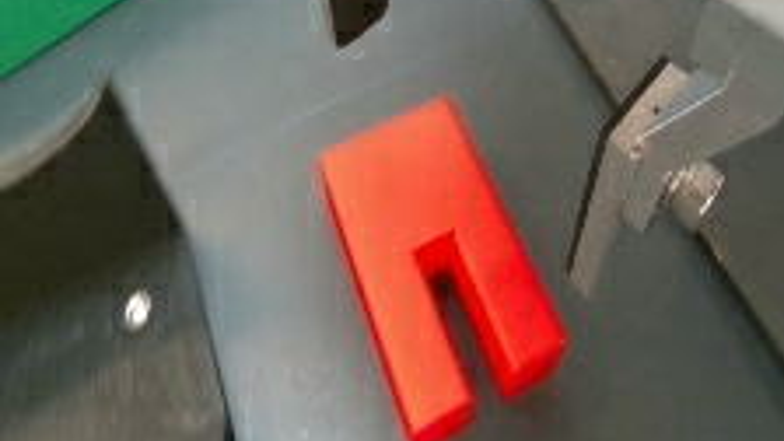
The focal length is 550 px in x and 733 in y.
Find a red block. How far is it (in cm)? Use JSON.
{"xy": [411, 201], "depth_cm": 22.5}
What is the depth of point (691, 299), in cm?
23.5
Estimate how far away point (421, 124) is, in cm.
24.2
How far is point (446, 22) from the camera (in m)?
0.304
